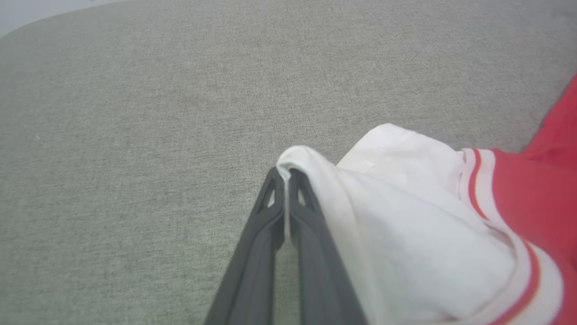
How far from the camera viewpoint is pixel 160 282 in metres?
0.13

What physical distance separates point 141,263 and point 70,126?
0.13 metres

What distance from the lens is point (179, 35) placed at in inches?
10.01

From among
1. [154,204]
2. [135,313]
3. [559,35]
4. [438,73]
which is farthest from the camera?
[559,35]

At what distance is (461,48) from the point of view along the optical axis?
0.21 meters

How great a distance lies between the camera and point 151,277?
0.443 ft

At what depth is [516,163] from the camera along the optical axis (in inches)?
5.43

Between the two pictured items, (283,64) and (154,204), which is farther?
(283,64)

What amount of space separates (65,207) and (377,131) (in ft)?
0.67

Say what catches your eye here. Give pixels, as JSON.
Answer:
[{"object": "garment", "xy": [422, 234]}]

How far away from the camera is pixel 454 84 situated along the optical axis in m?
0.19

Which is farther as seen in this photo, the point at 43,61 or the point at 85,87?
the point at 43,61

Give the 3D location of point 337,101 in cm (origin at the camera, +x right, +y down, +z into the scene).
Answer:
(3.8, -4.6, 18.7)

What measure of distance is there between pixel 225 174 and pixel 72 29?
0.30 meters

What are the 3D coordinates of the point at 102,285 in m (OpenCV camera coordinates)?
(-0.099, 0.065, 0.134)

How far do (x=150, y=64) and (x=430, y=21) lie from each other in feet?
0.91

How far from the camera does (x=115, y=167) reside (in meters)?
0.17

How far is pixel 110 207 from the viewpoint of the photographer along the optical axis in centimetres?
15.5
